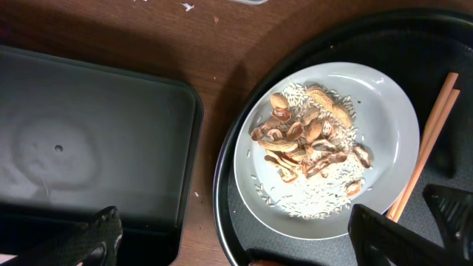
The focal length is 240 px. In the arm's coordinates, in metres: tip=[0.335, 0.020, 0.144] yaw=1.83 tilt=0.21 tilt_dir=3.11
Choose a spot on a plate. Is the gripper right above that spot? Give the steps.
Plate: at (392, 133)
Spot straight below the gripper: (227, 135)
Offset right in the picture: about 0.172 m
Offset up in the picture: about -0.003 m
Picture right, in the arm's axes = (cos(yaw), sin(yaw)) = (cos(1.83), sin(1.83)) = (-0.256, 0.967)
Picture up, in the arm's axes = (-sin(yaw), cos(yaw)) = (-0.967, -0.256)
Move = offset right * picture right + offset up * picture up = 0.172 * (-0.256, 0.967) + (-0.003) * (-0.967, -0.256) = (-0.041, 0.167) m
Goal = tip + move = (0.335, 0.020) + (-0.041, 0.167) = (0.294, 0.187) m
Length of the move = sqrt((-0.041)^2 + 0.167^2) = 0.172 m
Lined up (within 0.02 m)? 0.172 >= 0.02, so no
